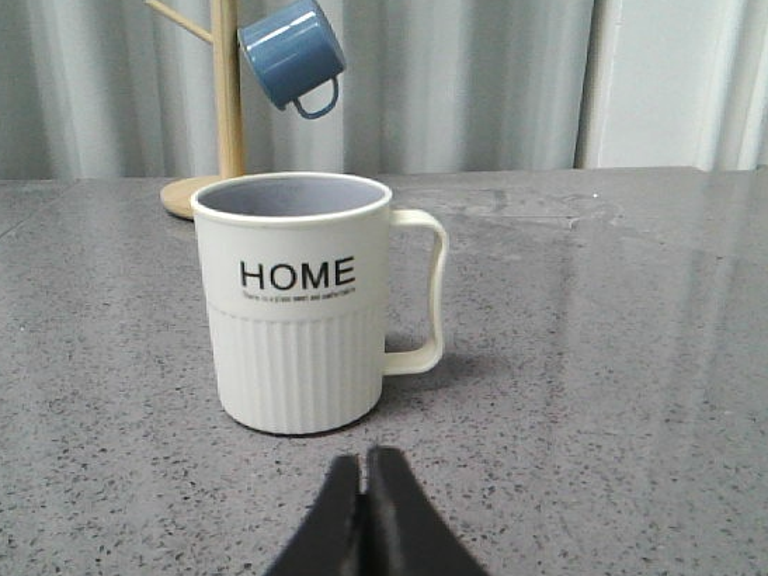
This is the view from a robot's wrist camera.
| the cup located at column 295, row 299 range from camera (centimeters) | 26.8 |
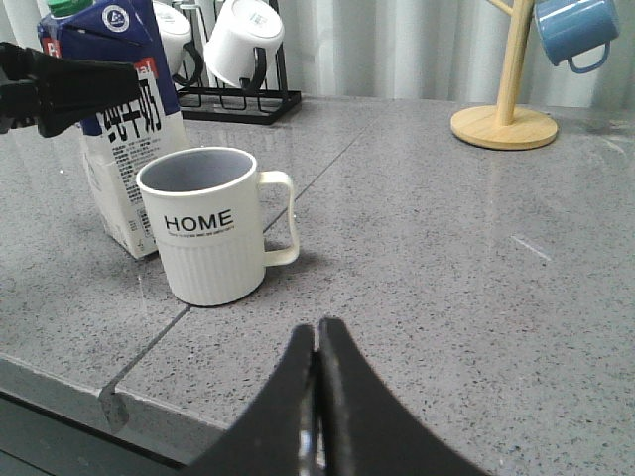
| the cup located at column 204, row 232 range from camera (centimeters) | 32.8 |
